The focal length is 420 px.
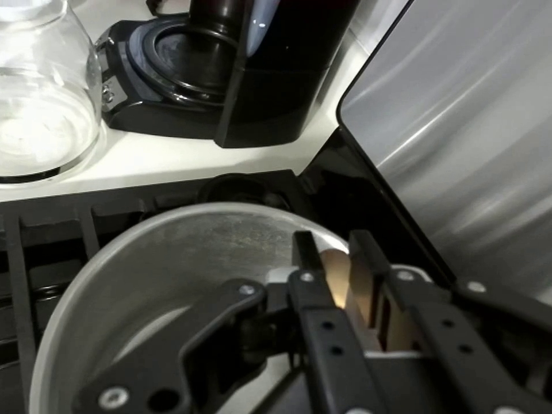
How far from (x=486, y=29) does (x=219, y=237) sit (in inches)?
8.54

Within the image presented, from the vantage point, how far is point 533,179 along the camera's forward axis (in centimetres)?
27.7

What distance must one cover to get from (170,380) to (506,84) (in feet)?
0.915

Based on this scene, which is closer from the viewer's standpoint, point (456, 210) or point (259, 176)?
point (456, 210)

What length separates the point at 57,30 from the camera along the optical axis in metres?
0.293

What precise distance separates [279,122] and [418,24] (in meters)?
0.195

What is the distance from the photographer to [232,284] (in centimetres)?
12.0

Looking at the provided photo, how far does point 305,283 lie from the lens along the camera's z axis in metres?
0.124

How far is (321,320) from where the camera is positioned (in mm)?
99

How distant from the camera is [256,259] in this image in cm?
27.1

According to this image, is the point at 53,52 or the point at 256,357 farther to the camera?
the point at 53,52

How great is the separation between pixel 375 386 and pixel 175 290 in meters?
0.212

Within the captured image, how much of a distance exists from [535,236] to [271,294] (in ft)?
0.754

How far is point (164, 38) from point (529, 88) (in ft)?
1.224

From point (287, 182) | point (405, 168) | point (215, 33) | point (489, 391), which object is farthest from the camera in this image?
point (215, 33)

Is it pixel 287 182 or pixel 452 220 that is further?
pixel 287 182

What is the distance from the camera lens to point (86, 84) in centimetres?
36.0

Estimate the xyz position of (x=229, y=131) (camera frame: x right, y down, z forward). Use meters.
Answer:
(-0.051, -0.080, 0.451)

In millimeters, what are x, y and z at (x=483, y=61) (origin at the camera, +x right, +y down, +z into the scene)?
(136, -96, 284)

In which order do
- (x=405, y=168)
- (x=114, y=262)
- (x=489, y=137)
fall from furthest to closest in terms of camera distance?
1. (x=405, y=168)
2. (x=489, y=137)
3. (x=114, y=262)

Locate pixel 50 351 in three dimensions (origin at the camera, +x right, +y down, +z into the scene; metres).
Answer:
(-0.090, 0.058, 0.165)

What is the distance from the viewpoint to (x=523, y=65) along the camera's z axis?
26.9 cm

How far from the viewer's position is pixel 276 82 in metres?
0.426
